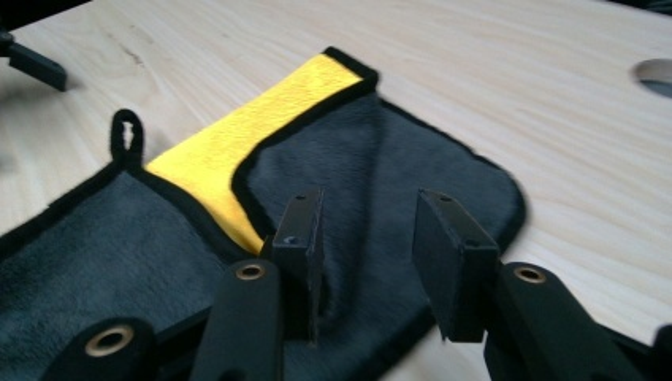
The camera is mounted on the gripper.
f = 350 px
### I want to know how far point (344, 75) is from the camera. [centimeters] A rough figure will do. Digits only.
24

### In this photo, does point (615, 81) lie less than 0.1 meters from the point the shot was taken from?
no

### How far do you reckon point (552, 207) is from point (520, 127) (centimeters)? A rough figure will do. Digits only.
6

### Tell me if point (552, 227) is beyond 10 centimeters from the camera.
yes

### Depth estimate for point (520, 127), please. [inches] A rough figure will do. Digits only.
9

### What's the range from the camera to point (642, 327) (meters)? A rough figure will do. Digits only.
0.15

